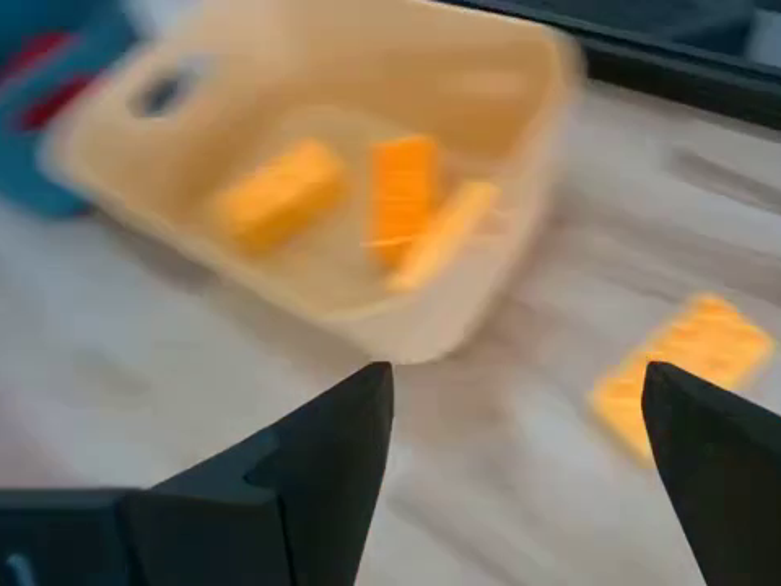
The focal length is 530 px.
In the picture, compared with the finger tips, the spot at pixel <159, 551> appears lower.
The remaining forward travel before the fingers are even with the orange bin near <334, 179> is 0.191 m.
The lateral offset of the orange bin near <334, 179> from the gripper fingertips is 0.084 m left.
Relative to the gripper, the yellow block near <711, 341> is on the right.
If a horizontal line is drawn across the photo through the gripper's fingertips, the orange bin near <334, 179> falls above it.
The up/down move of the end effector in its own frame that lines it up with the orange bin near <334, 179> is 0.014 m up.
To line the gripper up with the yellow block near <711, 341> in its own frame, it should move 0.081 m right and 0.031 m down.
